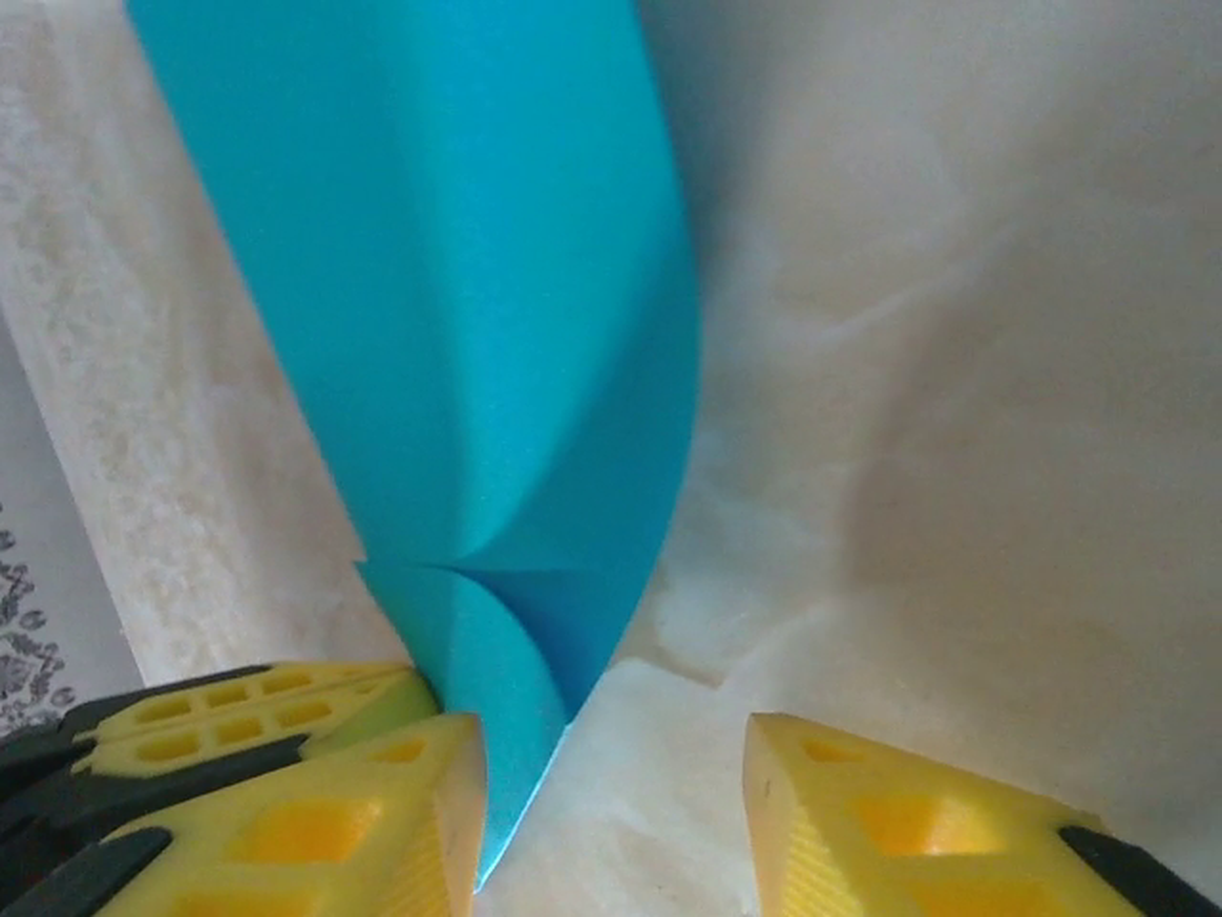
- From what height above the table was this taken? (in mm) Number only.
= 70
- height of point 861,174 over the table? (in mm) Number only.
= 0
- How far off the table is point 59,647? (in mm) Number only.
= 34
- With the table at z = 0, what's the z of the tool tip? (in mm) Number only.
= 19
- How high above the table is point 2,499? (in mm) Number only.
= 33
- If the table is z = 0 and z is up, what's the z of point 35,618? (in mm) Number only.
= 40
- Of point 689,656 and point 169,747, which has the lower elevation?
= point 689,656
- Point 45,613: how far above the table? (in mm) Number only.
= 34
